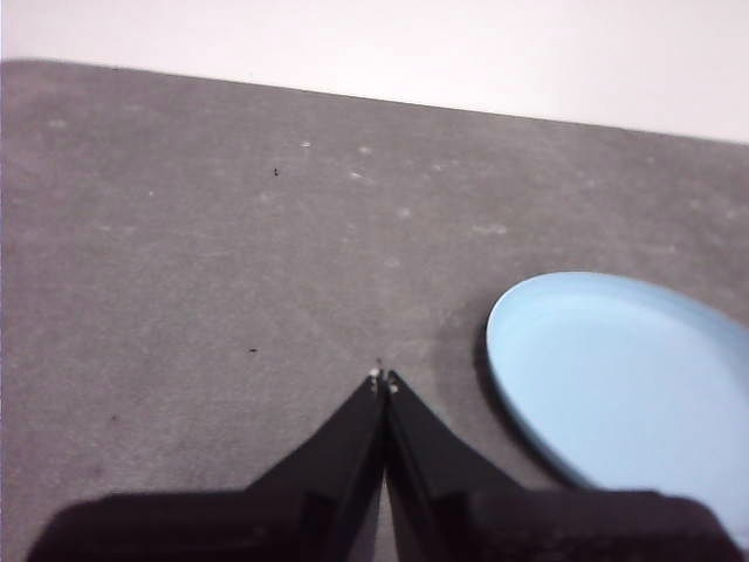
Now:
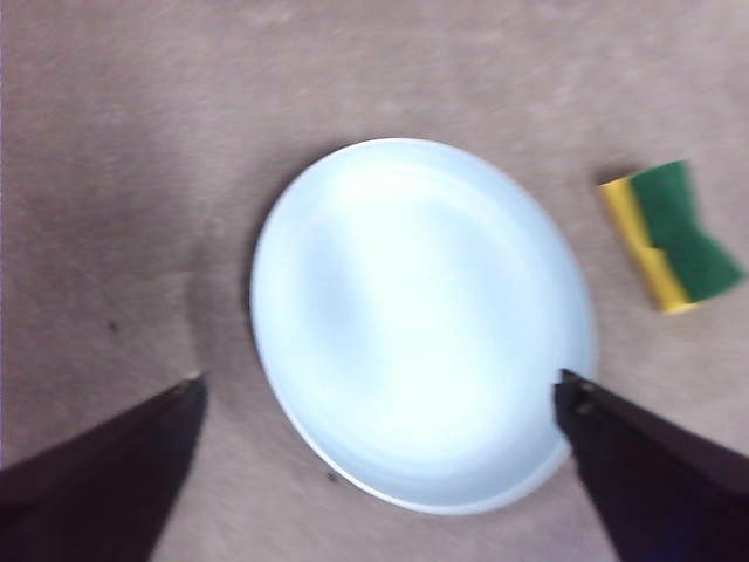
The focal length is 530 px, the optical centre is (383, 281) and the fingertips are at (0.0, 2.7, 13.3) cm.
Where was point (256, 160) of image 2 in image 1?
[484, 292]
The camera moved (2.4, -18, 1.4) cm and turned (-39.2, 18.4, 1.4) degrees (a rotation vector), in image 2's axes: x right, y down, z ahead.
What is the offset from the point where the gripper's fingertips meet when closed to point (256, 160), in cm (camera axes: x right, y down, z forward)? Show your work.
Match in image 1: (484, 292)
Lens distortion: small
With the camera's turn undone = (484, 292) rotated by (39.2, -18.4, -1.4) degrees = (303, -136)
Shift in y = -136 - 160 = -296 px
Pixels from centre = -136 - 281 = -417 px
Depth = (focal length * move down - pixels from centre * move ahead) / shift = (530 * (-18) - (-417) * 1.4) / (-296) = (-9540 - (-583.8)) / (-296) = -8956.2 / (-296) = 30.3 cm
Right of the camera = (x - centre x) * depth / focal length = (256 - 383) * 30.3 / 530 = -7.3 cm
Down from the camera = (y - centre y) * depth / focal length = (160 - 281) * 30.3 / 530 = -6.9 cm
Offset = (right, down, depth) - fingertips = (-7.3, -6.9, 30.3) - (0.0, 2.7, 13.3) = (-7.3, -9.6, 17.0) cm
Between the fingers? no
